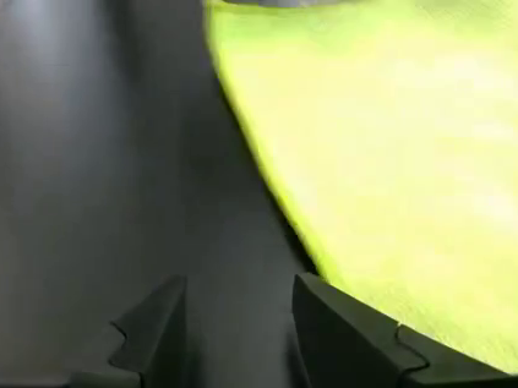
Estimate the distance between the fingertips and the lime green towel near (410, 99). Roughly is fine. 0.12m
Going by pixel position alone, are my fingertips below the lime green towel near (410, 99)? yes
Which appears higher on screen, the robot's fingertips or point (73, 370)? the robot's fingertips
